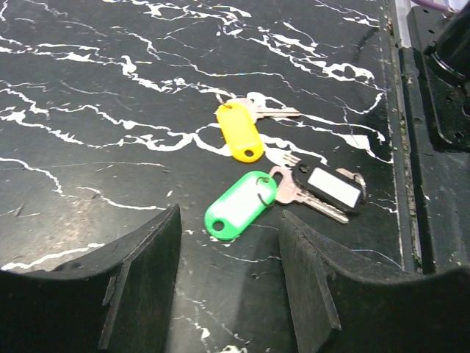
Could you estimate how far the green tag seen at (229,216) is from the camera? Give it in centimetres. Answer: 15.5 cm
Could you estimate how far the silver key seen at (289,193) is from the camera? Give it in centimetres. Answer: 17.0 cm
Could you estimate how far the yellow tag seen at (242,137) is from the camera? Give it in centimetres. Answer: 18.5 cm
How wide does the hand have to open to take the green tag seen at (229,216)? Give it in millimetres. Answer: 22 mm
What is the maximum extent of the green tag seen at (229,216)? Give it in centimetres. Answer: 4.8 cm
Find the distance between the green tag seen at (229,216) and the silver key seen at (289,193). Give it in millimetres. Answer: 40 mm
